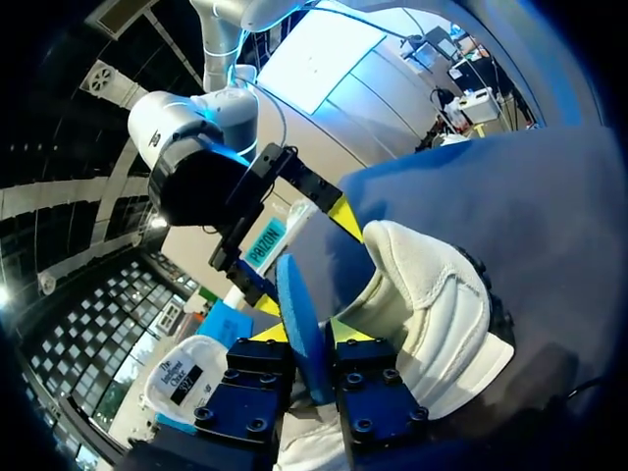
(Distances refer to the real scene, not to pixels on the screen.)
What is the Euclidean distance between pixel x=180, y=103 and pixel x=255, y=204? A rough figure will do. 191 mm
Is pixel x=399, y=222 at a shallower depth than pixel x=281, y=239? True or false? true
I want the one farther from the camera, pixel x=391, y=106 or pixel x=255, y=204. pixel x=391, y=106
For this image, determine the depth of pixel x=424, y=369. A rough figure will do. 70 mm
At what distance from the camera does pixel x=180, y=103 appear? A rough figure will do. 185 mm
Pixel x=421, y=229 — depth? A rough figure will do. 248 mm
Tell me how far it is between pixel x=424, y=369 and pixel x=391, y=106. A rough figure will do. 2546 mm
